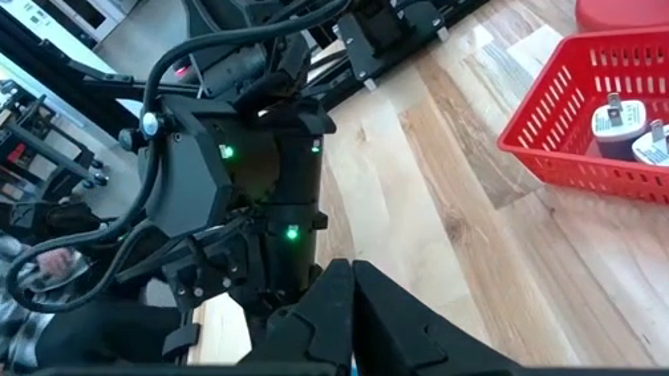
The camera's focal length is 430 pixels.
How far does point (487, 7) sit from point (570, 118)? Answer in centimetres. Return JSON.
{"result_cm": 24.1}
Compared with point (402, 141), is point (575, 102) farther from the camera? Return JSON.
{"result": false}
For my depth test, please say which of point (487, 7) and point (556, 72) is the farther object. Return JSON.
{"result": "point (487, 7)"}
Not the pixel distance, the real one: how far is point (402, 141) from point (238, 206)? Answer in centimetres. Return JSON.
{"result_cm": 27.0}
